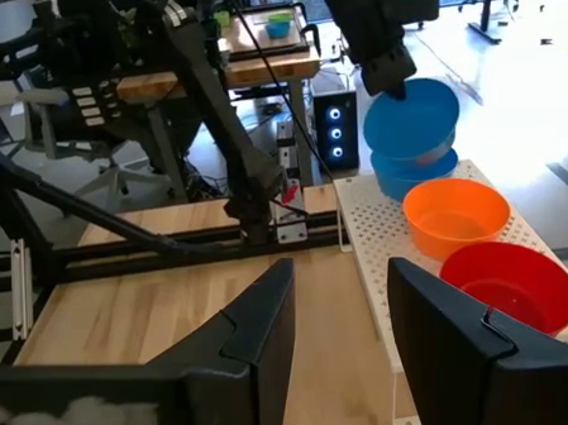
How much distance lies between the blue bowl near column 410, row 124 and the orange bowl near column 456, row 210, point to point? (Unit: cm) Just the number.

12

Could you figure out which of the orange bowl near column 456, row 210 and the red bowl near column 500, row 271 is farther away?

orange bowl

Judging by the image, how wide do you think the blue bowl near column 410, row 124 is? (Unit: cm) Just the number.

11

